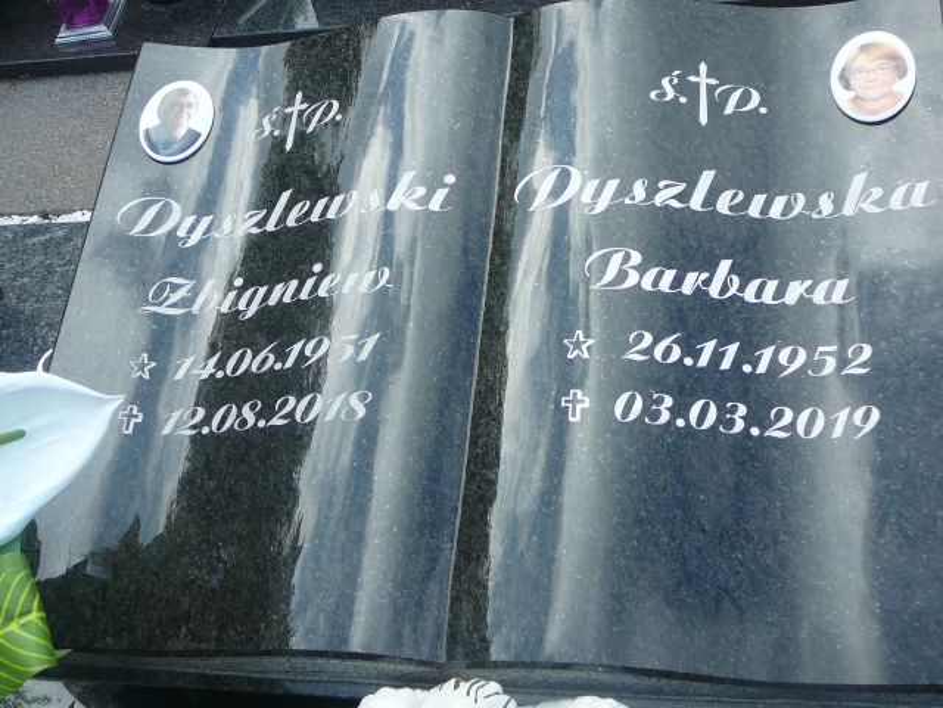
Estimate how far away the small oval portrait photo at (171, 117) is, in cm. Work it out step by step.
Endpoints: (176, 81), (176, 163)
Real span ≈ 7.1 cm
Span in pixels = 163 − 81 = 82 px
Focal length ≈ 1220 px
Distance from the camera = focal length × real span / span in pixels = 1220 × 7.1 / 82 = 105.6 cm
